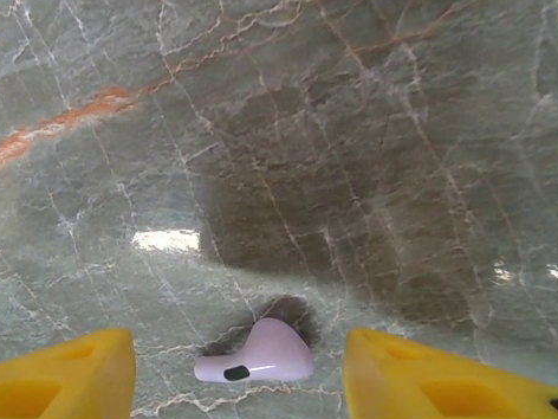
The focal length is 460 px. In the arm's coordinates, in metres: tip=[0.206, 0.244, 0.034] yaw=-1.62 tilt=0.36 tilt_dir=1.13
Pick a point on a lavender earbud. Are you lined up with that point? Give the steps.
Lavender earbud: at (273, 353)
Going straight down, the gripper lands at: (265, 297)
Gap right in the image: about 0.004 m
Gap up in the image: about -0.009 m
Image right, in the arm's axes = (cos(yaw), sin(yaw)) = (cos(-1.62), sin(-1.62)) = (-0.049, -0.999)
Image up, in the arm's axes = (-sin(yaw), cos(yaw)) = (0.999, -0.049)
Move = gap right * image right + gap up * image up = 0.004 * (-0.049, -0.999) + (-0.009) * (0.999, -0.049) = (-0.009, -0.004) m
Goal = tip + move = (0.206, 0.244) + (-0.009, -0.004) = (0.197, 0.240) m
Length of the move = sqrt((-0.009)^2 + (-0.004)^2) = 0.010 m
Lined up (within 0.02 m)? 0.010 < 0.02, so yes
